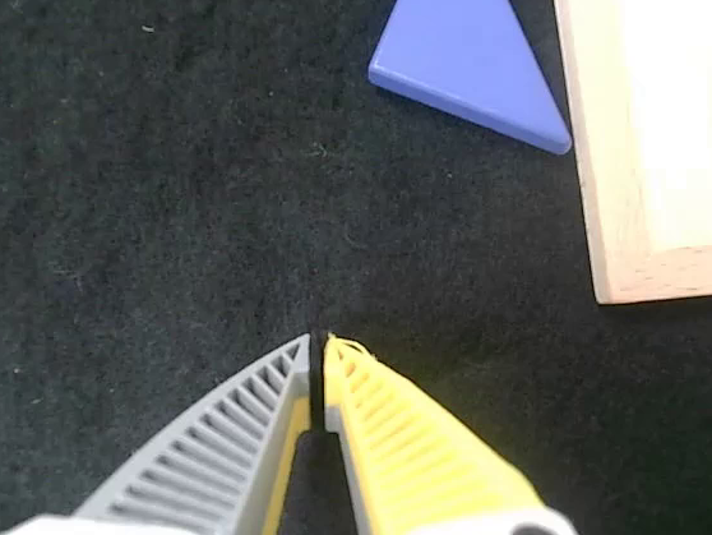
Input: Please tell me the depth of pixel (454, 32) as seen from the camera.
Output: 12.6 centimetres
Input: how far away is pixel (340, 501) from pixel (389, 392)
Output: 3.8 centimetres
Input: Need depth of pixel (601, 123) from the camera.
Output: 12.4 centimetres
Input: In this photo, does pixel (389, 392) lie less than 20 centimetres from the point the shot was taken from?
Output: Yes
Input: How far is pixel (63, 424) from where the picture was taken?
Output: 13.2 centimetres
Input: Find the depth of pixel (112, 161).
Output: 13.5 centimetres
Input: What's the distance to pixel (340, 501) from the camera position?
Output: 12.9 centimetres
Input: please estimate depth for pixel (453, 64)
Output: 12.5 centimetres
